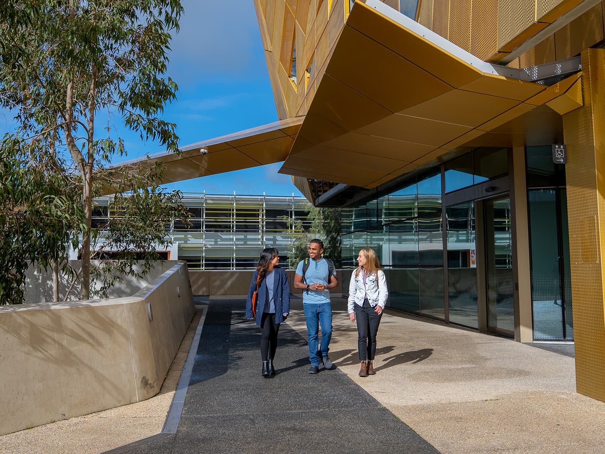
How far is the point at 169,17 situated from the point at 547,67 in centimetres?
682

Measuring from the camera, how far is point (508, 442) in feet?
14.9

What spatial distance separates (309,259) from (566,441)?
419cm

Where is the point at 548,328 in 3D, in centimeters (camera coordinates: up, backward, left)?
(-177, -987, -427)

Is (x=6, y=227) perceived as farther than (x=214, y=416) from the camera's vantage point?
Yes

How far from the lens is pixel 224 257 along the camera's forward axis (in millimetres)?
47406

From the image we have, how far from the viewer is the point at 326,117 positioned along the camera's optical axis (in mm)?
9173

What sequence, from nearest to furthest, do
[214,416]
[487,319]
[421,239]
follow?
[214,416] → [487,319] → [421,239]

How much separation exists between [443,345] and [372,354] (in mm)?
2892

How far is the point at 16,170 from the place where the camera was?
20.5 feet

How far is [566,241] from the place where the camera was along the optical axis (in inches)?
389

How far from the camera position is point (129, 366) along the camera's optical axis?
6089 mm

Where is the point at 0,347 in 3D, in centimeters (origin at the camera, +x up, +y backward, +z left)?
(-104, -502, 260)

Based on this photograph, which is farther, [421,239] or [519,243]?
[421,239]

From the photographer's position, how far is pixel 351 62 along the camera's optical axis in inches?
283

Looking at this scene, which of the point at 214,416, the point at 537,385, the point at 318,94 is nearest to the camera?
the point at 214,416

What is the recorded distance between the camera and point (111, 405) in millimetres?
5854

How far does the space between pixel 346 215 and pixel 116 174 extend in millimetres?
12174

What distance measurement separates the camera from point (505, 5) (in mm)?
5915

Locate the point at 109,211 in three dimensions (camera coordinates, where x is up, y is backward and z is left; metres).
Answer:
(0.39, -14.41, 4.80)

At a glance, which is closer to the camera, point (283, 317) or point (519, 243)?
point (283, 317)

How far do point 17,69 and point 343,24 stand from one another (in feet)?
18.2

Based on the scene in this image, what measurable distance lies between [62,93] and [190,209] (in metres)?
36.3
